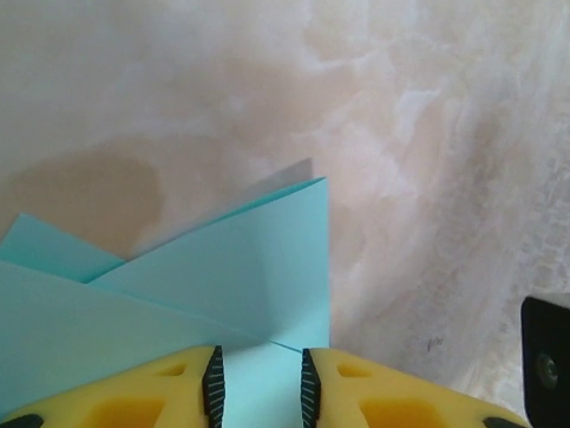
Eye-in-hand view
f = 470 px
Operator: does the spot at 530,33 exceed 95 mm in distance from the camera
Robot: yes
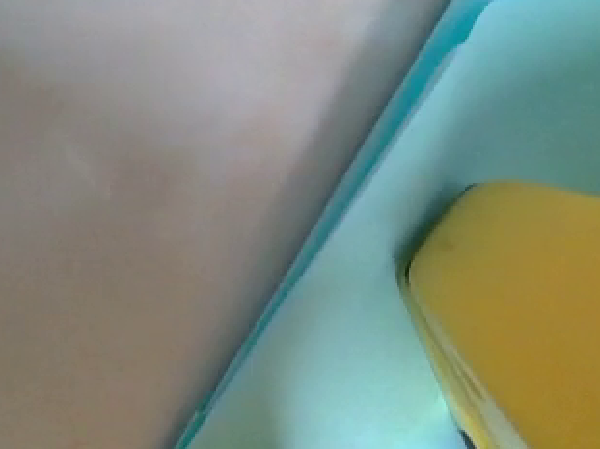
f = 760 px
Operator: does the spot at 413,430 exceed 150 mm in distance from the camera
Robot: no
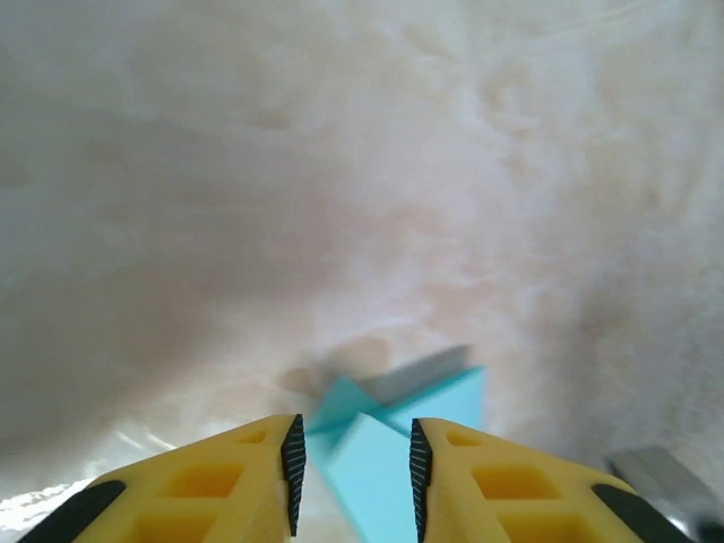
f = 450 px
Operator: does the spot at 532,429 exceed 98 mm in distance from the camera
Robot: yes
